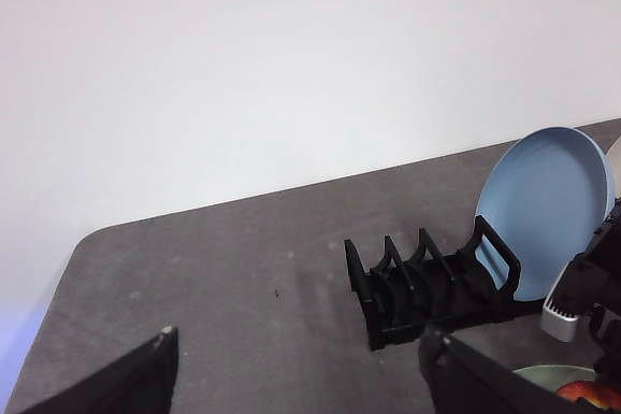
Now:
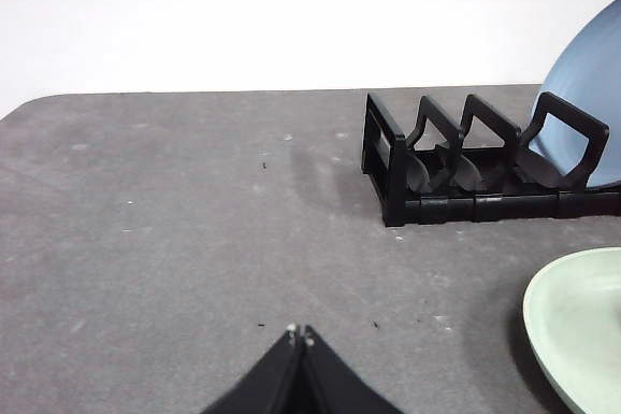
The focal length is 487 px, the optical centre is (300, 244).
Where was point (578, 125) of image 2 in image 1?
[502, 253]
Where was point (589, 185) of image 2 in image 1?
[515, 299]
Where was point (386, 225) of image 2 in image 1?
[371, 349]
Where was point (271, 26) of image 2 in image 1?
[261, 146]
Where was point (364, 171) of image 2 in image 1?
[352, 289]
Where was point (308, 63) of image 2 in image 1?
[297, 167]
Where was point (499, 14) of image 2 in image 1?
[449, 100]
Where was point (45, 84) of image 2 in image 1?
[89, 223]
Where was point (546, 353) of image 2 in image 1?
out of view
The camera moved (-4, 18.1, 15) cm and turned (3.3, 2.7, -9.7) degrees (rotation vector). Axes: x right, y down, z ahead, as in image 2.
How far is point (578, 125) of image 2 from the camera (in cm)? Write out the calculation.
In image 1: (502, 253)
Lens distortion: small
Corrected for the turn = (502, 253) rotated by (-3.3, -2.7, 9.7) degrees = (470, 312)
Disparity in y = 312 - 125 = 187 px
Pixels from centre = 312 - 244 = 68 px
Depth = (focal length * move down - pixels from centre * move ahead) / disparity = (487 * 18.1 - 68 * 15) / 187 = (8814.7 - 1020) / 187 = 7794.7 / 187 = 41.7 cm
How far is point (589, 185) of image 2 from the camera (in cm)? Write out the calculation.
In image 1: (515, 299)
Lens distortion: small
Corrected for the turn = (515, 299) rotated by (-3.3, -2.7, 9.7) degrees = (476, 360)
Disparity in y = 360 - 185 = 175 px
Pixels from centre = 360 - 244 = 116 px
Depth = (focal length * move down - pixels from centre * move ahead) / disparity = (487 * 18.1 - 116 * 15) / 175 = (8814.7 - 1740) / 175 = 7074.7 / 175 = 40.4 cm
